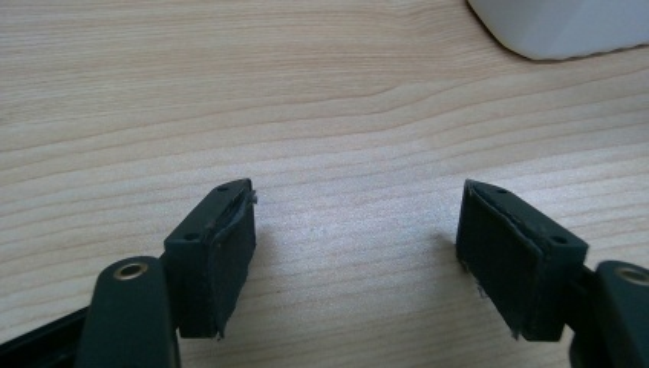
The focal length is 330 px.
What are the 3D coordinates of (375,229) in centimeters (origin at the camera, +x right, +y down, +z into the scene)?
(1.7, 1.5, 10.9)

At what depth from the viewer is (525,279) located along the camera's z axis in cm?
6.6

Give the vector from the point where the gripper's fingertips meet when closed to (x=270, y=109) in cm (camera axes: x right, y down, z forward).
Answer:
(-3.2, -3.8, 2.0)

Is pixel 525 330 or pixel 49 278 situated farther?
pixel 49 278

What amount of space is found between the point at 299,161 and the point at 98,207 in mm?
70

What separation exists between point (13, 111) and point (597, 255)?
22.0 cm

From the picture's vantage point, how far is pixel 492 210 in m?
0.076

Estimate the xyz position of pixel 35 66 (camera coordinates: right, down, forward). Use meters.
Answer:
(-0.128, -0.052, 0.146)

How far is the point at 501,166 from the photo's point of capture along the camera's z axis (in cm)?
12.0

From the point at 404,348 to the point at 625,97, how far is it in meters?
0.139

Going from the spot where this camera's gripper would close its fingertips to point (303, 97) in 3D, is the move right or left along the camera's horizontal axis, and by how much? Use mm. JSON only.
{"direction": "left", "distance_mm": 18}

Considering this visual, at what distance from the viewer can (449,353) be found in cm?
9.1

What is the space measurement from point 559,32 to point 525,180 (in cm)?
6.4

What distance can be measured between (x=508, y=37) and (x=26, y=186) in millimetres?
198

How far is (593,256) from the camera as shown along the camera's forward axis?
0.104 m

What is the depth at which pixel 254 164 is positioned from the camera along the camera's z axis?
121 millimetres

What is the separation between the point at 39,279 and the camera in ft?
0.330

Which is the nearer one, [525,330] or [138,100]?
[525,330]

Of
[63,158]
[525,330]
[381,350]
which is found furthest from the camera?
[63,158]

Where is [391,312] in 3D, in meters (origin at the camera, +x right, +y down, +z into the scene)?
(0.019, 0.037, 0.096)

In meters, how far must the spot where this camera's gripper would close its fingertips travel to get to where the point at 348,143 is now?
0.026

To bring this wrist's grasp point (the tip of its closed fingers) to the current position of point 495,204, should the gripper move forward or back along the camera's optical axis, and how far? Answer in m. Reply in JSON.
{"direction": "back", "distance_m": 0.037}

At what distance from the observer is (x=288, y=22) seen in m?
0.161

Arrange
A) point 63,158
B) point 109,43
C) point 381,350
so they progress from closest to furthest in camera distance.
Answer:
point 381,350, point 63,158, point 109,43

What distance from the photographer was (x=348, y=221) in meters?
0.110

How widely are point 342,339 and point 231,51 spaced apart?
128 mm
